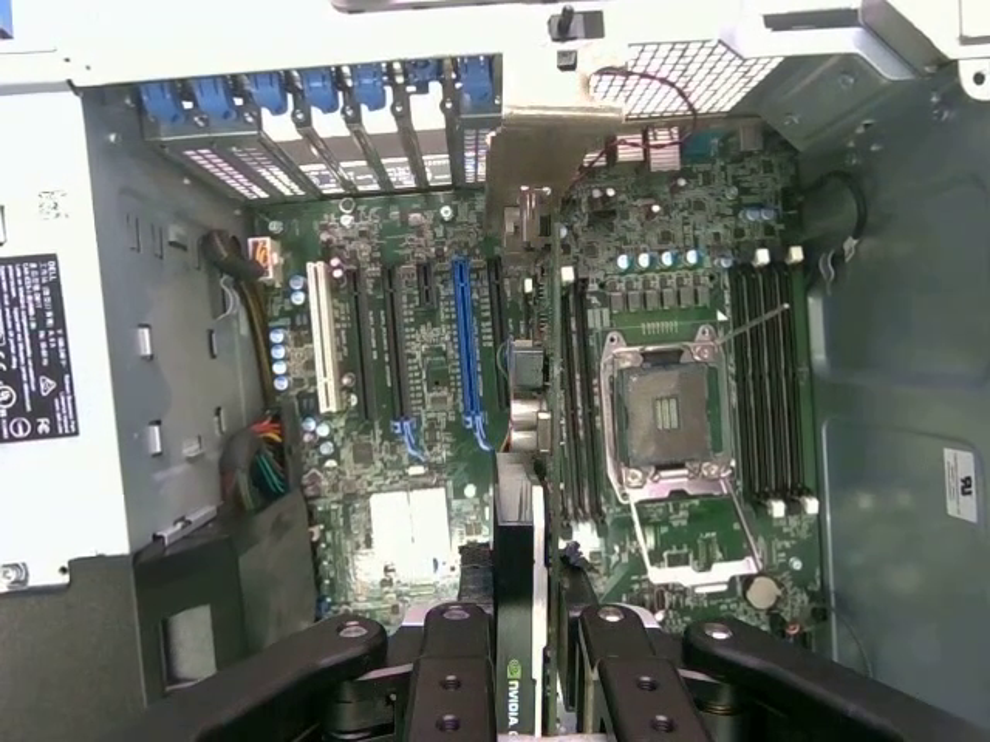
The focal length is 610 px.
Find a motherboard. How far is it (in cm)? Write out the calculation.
Pixel: (634, 354)
Opposite edges: (299, 415), (808, 376)
Span in pixels = sqrt((808 - 299)^2 + (415 - 376)^2) = 510 px
True span: about 30.5 cm
Distance = focal length * true span / span in pixels = 610 * 30.5 / 510 = 36.5 cm
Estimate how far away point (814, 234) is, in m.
0.35
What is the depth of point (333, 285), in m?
0.35
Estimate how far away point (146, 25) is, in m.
0.20
